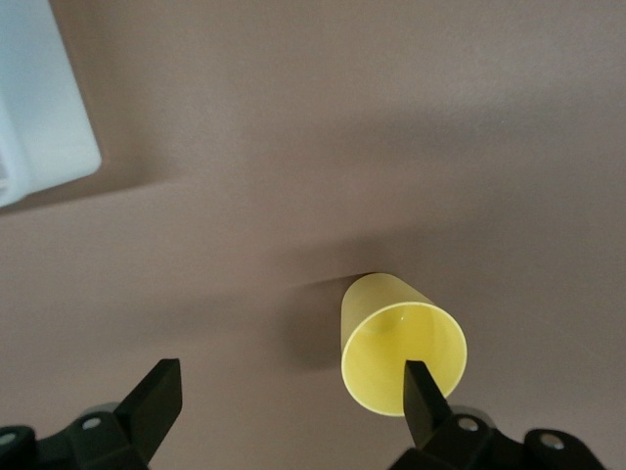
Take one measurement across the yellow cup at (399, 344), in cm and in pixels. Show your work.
Physical span ≈ 7.8 cm
Edge pixels: (341, 344), (466, 344)
Span in the image = 466 − 341 = 125 px
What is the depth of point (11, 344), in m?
0.298
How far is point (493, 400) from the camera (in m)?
0.334
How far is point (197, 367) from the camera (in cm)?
31.1
